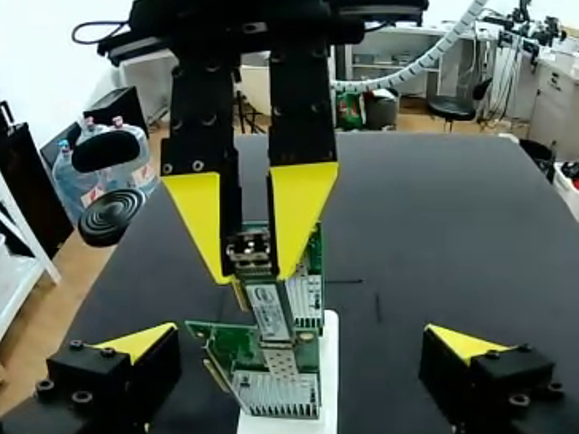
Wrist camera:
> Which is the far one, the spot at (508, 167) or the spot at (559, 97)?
The spot at (559, 97).
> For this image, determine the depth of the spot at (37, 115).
About 168cm.
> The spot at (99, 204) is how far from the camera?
About 123cm.
